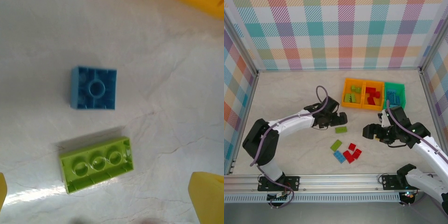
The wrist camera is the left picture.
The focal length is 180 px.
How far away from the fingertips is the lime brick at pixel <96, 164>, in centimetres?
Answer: About 6.9cm from the lime brick at pixel <96, 164>.
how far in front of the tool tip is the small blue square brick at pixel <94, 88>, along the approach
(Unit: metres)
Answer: About 0.068m along the axis.
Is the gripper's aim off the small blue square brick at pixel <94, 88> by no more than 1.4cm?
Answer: no
